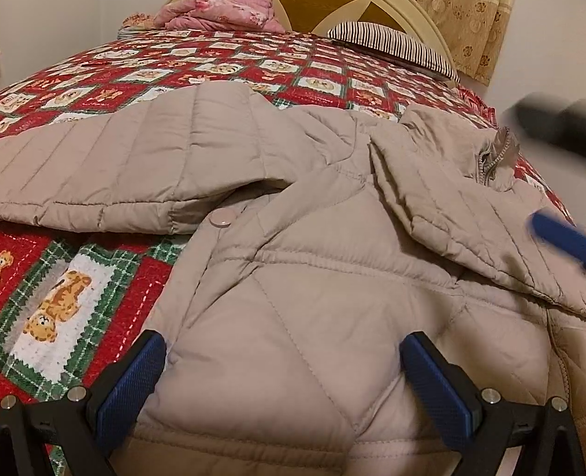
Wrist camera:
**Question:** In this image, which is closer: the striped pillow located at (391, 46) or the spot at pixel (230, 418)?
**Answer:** The spot at pixel (230, 418), it seems.

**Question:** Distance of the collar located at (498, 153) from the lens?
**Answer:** Depth: 26.4 centimetres.

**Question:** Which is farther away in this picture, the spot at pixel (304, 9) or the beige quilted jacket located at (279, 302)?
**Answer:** The spot at pixel (304, 9) is more distant.

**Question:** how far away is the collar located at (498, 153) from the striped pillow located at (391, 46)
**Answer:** My estimate is 109.4 centimetres.

